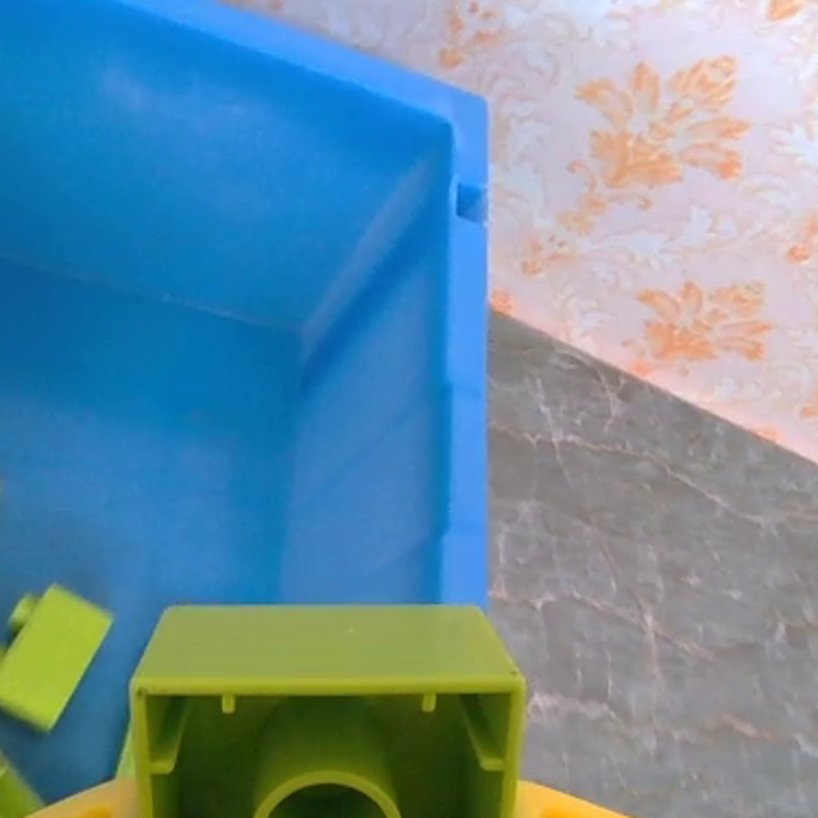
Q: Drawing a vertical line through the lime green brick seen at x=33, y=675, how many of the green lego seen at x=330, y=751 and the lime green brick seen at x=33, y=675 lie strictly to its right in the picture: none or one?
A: one
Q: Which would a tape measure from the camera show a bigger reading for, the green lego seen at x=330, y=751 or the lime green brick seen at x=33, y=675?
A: the lime green brick
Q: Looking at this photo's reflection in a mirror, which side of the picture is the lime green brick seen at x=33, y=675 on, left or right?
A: right
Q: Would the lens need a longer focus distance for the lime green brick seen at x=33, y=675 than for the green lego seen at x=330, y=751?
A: yes
